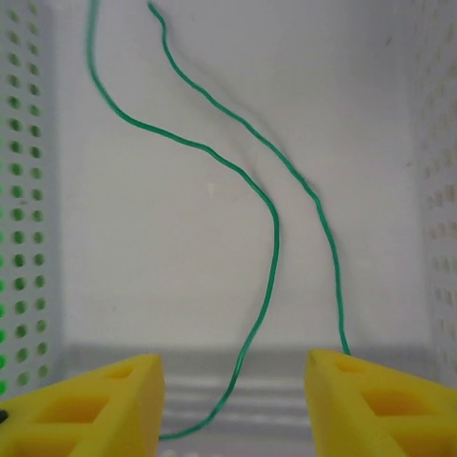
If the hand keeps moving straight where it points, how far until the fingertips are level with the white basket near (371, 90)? 152 mm.
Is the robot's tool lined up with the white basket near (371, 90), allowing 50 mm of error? No.
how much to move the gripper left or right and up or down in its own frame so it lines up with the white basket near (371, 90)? Right 79 mm and up 53 mm.
